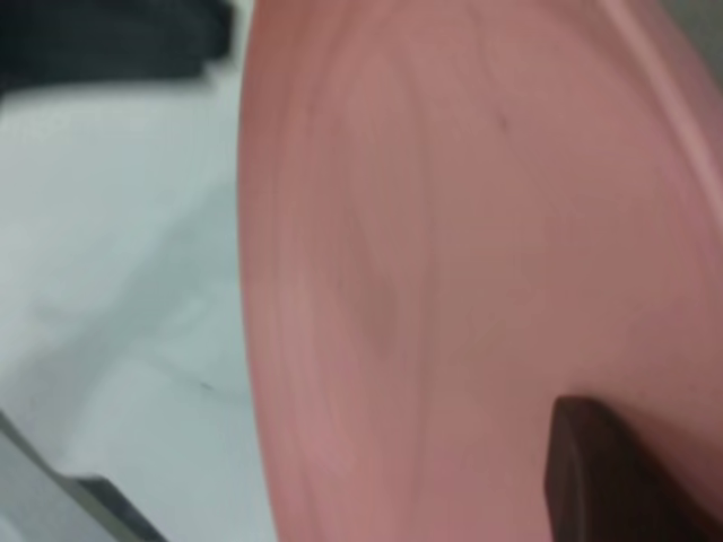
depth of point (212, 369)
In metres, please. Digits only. 0.437
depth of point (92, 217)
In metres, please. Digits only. 0.571
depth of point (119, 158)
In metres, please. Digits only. 0.578
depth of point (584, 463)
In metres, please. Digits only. 0.101
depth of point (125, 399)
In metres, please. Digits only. 0.473
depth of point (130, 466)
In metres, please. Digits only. 0.448
